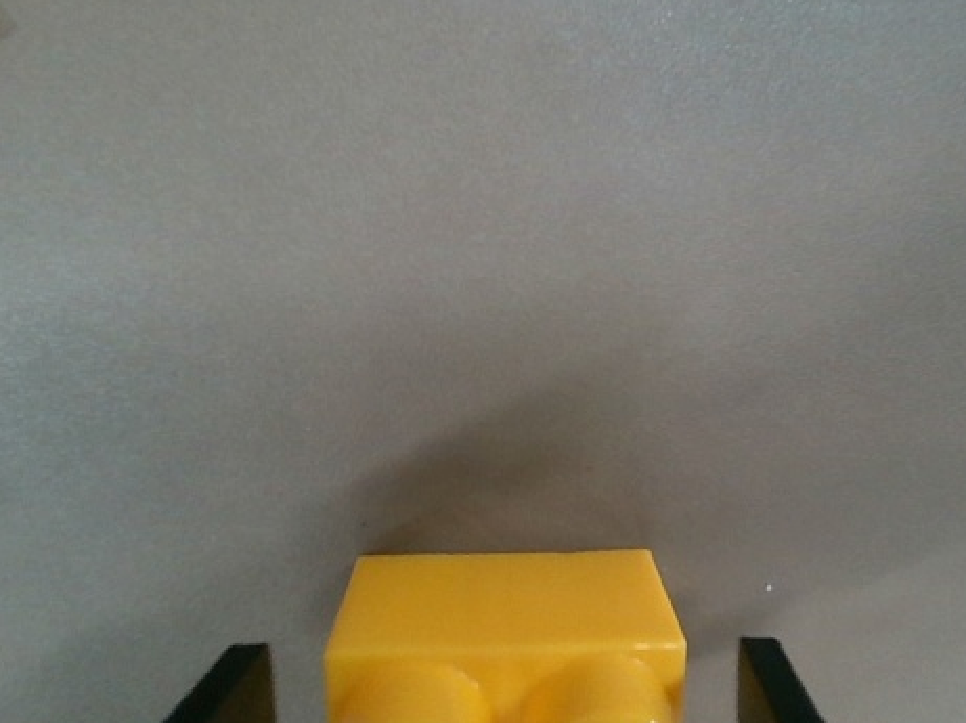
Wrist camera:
Determine whether the yellow block near <495, 677> is within 0.04 m of the end-effector fingertips. (Y/N)
Answer:
Y
